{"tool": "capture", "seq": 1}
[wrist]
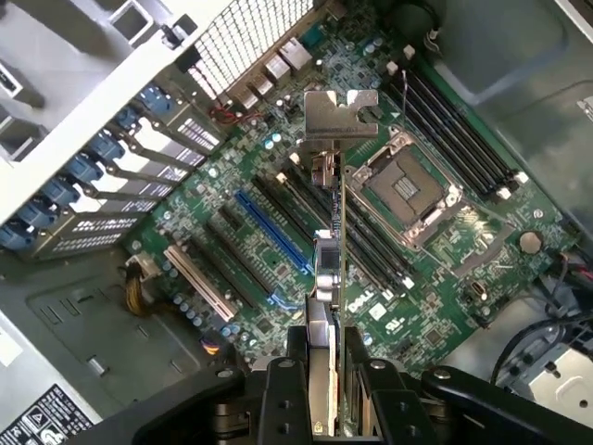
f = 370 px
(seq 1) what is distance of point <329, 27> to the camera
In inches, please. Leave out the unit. 12.9
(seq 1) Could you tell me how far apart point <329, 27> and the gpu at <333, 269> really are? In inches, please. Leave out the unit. 10.6
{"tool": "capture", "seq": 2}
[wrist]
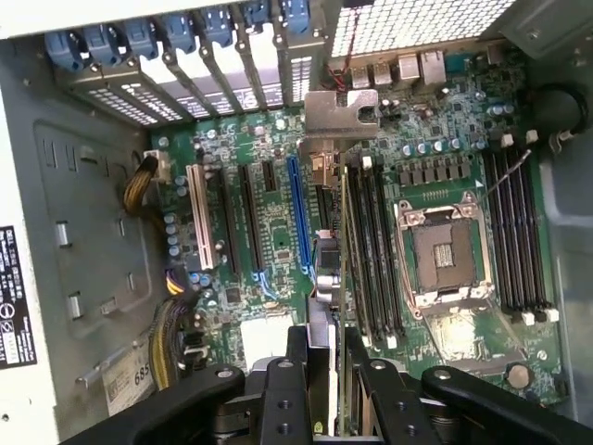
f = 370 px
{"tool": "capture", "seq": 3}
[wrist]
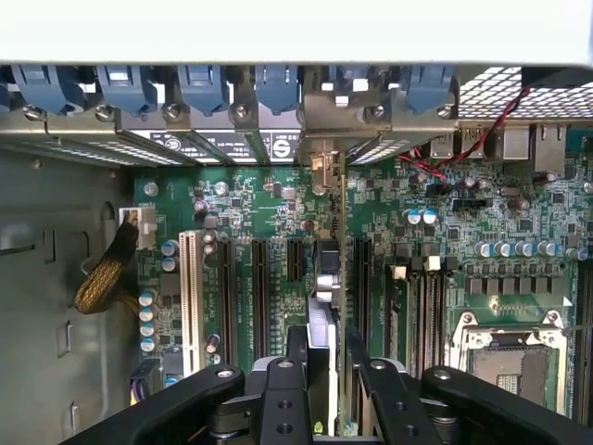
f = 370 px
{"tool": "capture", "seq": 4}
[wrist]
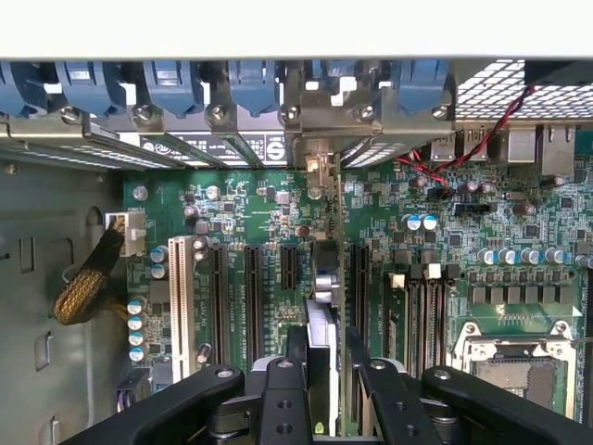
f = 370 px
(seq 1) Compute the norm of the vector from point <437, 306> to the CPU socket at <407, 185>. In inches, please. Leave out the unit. 4.5
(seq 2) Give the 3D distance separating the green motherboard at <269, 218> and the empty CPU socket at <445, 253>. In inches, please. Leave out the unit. 6.0
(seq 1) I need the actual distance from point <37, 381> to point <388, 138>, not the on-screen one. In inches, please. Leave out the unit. 12.2
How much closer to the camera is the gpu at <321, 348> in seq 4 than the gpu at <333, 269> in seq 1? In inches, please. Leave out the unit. 0.8
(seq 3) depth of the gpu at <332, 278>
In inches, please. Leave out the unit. 5.8
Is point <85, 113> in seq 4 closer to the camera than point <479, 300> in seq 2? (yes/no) yes
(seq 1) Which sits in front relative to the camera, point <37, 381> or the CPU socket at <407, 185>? point <37, 381>
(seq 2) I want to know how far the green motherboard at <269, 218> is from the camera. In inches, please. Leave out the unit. 12.1
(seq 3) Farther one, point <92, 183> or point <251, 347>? point <251, 347>
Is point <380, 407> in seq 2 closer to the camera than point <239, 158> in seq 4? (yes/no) yes
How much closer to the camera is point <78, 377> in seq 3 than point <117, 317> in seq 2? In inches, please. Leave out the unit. 2.4
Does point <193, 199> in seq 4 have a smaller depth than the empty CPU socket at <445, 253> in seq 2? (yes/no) yes
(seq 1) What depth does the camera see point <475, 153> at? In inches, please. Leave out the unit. 12.7
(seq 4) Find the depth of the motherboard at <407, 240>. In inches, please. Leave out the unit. 8.4
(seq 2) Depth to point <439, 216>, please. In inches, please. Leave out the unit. 12.0
